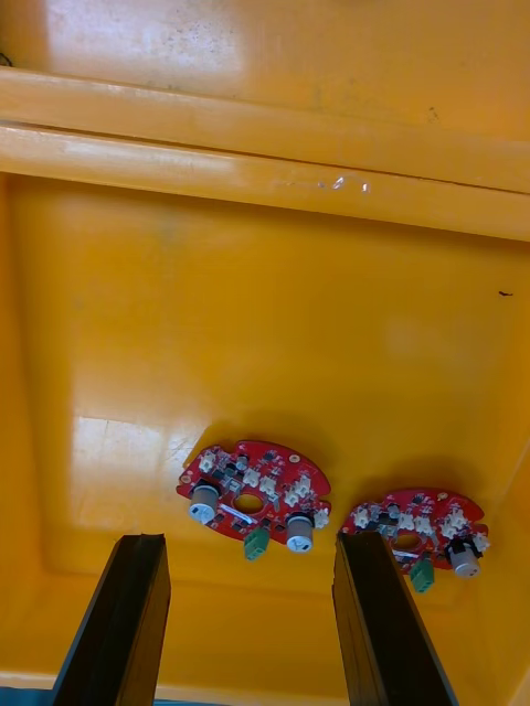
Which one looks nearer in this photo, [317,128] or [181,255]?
[317,128]

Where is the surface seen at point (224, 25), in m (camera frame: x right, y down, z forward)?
(-0.013, -0.134, 0.182)

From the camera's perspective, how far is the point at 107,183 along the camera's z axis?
147 millimetres

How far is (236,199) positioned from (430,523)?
0.234m

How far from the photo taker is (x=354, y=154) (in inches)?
5.55

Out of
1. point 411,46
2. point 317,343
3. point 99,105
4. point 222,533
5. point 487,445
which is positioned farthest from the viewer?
point 222,533

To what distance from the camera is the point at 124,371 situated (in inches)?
9.72

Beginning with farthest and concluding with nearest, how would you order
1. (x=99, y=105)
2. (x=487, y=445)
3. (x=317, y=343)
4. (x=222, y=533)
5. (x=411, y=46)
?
(x=222, y=533)
(x=487, y=445)
(x=317, y=343)
(x=411, y=46)
(x=99, y=105)

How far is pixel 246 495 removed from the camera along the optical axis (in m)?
0.275

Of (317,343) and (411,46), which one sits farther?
(317,343)

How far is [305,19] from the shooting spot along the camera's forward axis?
0.181 metres

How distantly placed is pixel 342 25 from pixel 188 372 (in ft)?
0.592

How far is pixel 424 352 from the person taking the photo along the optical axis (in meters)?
0.239

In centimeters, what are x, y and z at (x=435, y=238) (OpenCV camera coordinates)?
(9.0, -5.1, 21.5)

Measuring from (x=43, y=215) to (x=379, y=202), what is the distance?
0.162m

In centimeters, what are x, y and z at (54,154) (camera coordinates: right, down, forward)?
(-6.6, -6.2, 14.3)

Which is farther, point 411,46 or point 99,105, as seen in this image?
point 411,46

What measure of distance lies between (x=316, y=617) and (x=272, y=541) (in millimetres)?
68

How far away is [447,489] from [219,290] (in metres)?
0.194

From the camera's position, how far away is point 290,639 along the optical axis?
292 millimetres

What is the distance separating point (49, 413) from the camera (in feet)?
0.850

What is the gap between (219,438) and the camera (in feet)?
0.865

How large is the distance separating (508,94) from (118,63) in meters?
0.172
